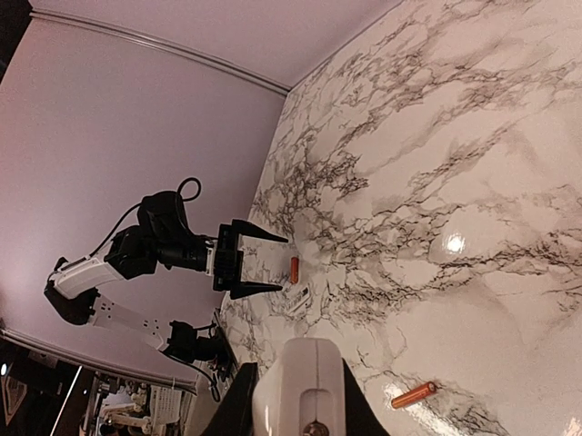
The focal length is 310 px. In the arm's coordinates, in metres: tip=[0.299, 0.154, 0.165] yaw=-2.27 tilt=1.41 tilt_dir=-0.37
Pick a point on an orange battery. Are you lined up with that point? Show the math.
Orange battery: at (427, 390)
Spot straight below the gripper: (508, 371)
Error right in the picture ≈ -0.066 m
Error up in the picture ≈ 0.009 m, ignoring height (the point only appears below the landing spot because of the viewpoint)
Picture right, in the arm's axes = (cos(yaw), sin(yaw)) = (cos(-2.27), sin(-2.27)) = (-0.644, -0.765)
Picture up, in the arm's axes = (-sin(yaw), cos(yaw)) = (0.765, -0.644)
Move = error right × picture right + error up × picture up = -0.066 × (-0.644, -0.765) + 0.009 × (0.765, -0.644) = (0.049, 0.045) m
Goal = tip + move = (0.299, 0.154) + (0.049, 0.045) = (0.348, 0.199) m
Length of the move = √(0.049² + 0.045²) = 0.067 m
Lined up (within 0.02 m)? 0.067 ≥ 0.02, so no
